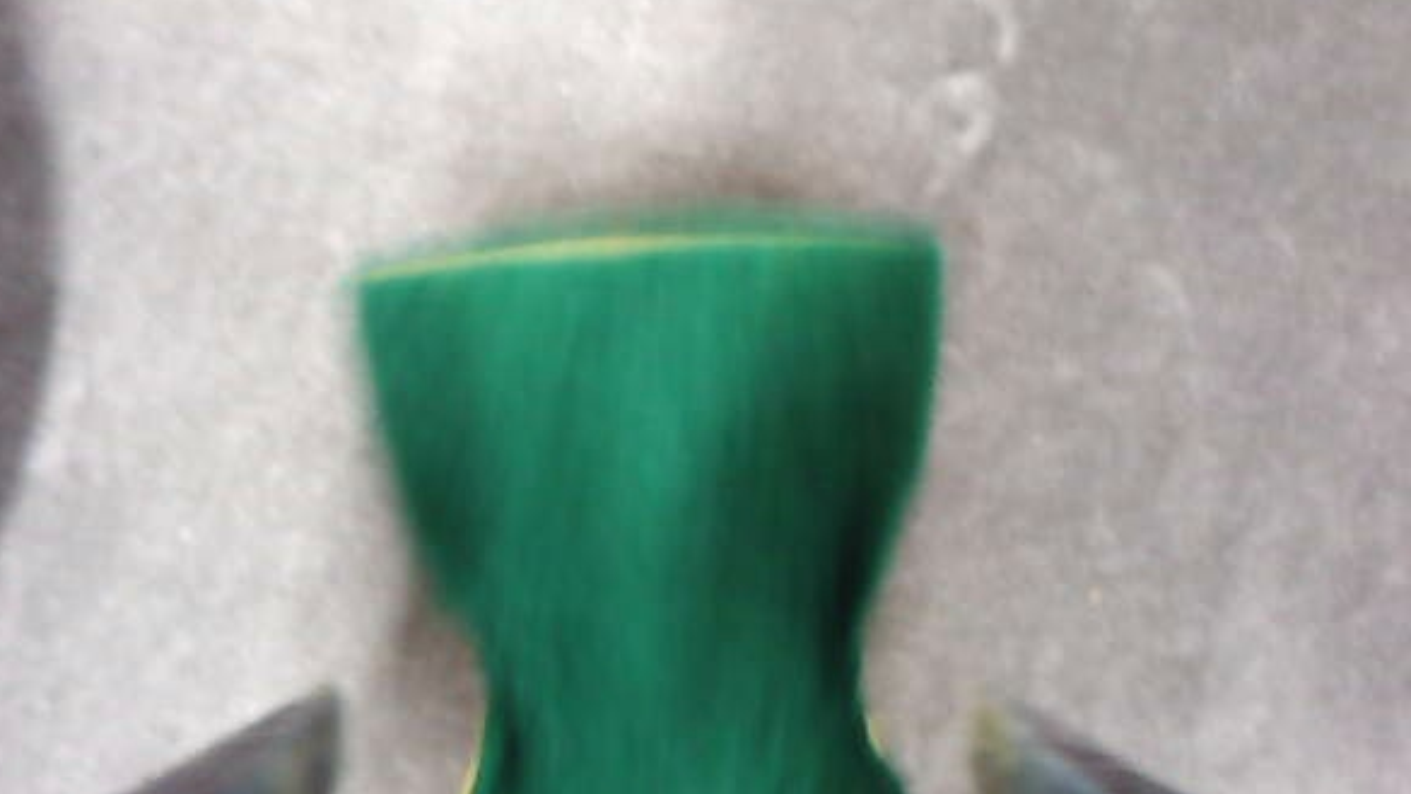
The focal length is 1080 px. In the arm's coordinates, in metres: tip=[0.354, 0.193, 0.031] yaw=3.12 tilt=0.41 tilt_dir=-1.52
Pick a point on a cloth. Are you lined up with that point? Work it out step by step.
Cloth: at (664, 698)
Where the gripper would land: (657, 713)
Gap right in the image ~ 0.001 m
Gap up in the image ~ 0.004 m
Image right, in the arm's axes = (cos(yaw), sin(yaw)) = (cos(3.12), sin(3.12)) = (-1.000, 0.022)
Image up, in the arm's axes = (-sin(yaw), cos(yaw)) = (-0.022, -1.000)
Move = gap right * image right + gap up * image up = 0.001 * (-1.000, 0.022) + 0.004 * (-0.022, -1.000) = (-0.001, -0.004) m
New position = tip + move = (0.354, 0.193) + (-0.001, -0.004) = (0.353, 0.189) m
Distance to move = sqrt((-0.001)**2 + (-0.004)**2) = 0.004 m
Lined up (within 0.02 m)? 0.004 < 0.02, so yes
